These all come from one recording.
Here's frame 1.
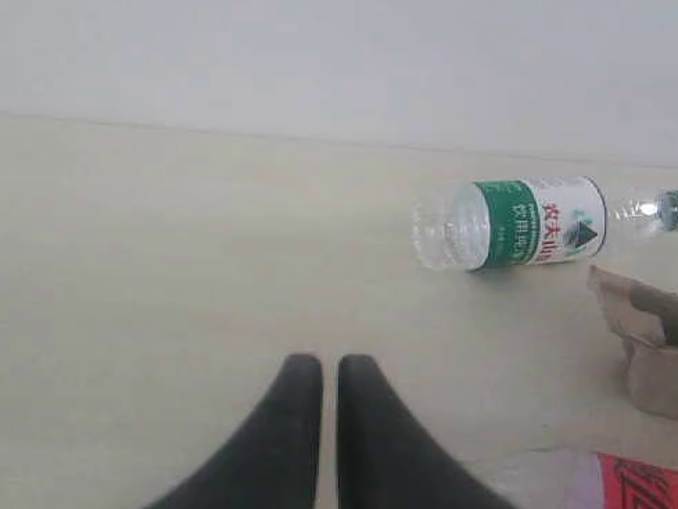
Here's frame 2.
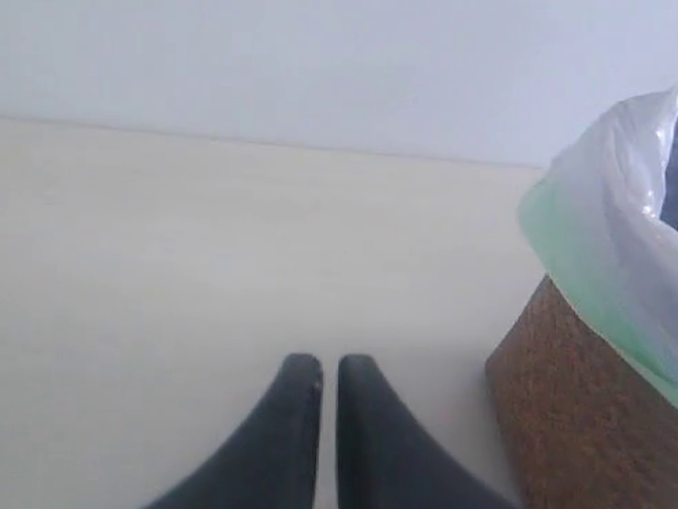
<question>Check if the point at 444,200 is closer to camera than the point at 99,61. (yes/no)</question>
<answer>no</answer>
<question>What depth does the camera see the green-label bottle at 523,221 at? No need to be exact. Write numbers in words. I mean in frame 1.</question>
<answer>forty-one centimetres</answer>
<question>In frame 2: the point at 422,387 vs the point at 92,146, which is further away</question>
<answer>the point at 92,146</answer>
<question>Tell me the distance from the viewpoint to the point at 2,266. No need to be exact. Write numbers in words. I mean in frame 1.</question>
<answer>forty-seven centimetres</answer>
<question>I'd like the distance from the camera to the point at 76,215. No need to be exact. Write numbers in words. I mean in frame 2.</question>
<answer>fifty-three centimetres</answer>
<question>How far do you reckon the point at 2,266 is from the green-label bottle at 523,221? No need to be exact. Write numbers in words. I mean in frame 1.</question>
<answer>thirty-five centimetres</answer>
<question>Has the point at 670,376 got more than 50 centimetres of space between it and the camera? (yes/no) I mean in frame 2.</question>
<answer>no</answer>
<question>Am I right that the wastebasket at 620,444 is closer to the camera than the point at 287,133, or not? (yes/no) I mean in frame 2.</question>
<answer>yes</answer>
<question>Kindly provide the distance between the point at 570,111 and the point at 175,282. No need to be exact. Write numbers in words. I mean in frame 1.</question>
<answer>forty-one centimetres</answer>
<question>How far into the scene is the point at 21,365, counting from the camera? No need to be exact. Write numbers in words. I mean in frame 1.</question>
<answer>thirty-nine centimetres</answer>
